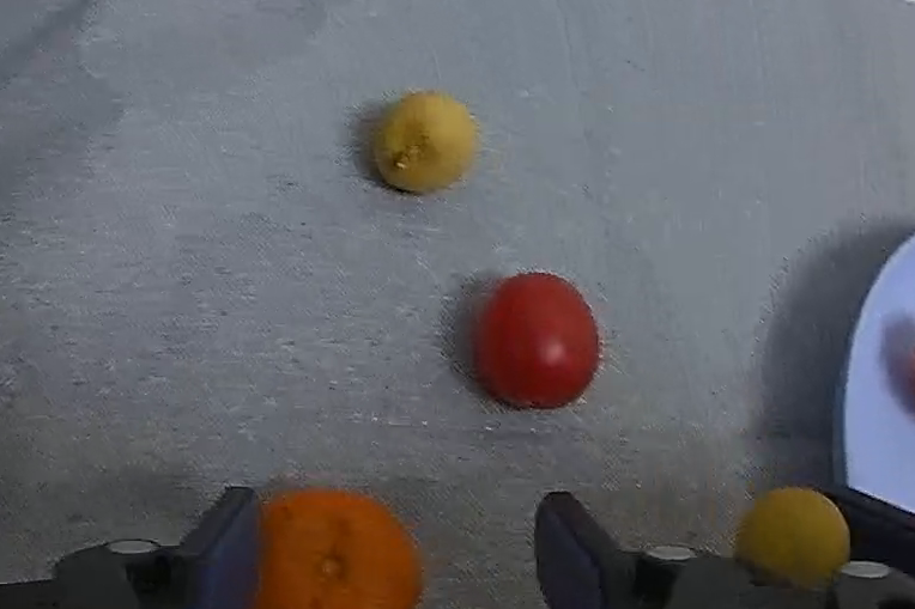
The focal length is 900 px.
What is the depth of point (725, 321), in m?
0.251
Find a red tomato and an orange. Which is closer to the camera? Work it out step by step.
Red tomato: pixel (538, 345), depth ~ 20.9 cm
Orange: pixel (339, 583), depth ~ 16.9 cm
Compare the depths: 16.9 < 20.9
Answer: orange
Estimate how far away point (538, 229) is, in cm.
24.9
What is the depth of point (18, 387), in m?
0.197
